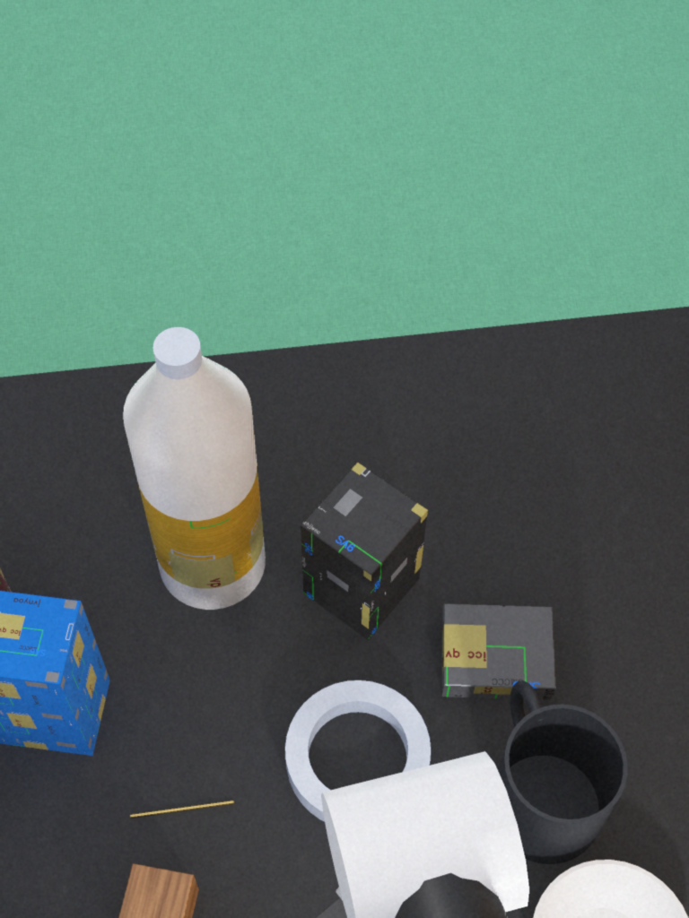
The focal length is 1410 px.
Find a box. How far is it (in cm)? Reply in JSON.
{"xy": [362, 549], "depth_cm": 104.2}
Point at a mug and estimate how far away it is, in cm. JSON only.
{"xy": [560, 775], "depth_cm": 107.8}
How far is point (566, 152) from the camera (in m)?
2.29
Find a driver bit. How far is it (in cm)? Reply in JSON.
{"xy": [181, 809], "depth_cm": 106.5}
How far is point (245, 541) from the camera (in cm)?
107.9
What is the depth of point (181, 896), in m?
0.99
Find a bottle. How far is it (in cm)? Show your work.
Location: (197, 473)
Edges: (136, 473), (256, 462)
Span in the image = sqrt((256 - 136)**2 + (473 - 462)**2) = 121 px
Physical span ~ 8.5 cm
Distance = focal length * physical span / span in the image = 1410 * 8.5 / 121 = 99.0 cm
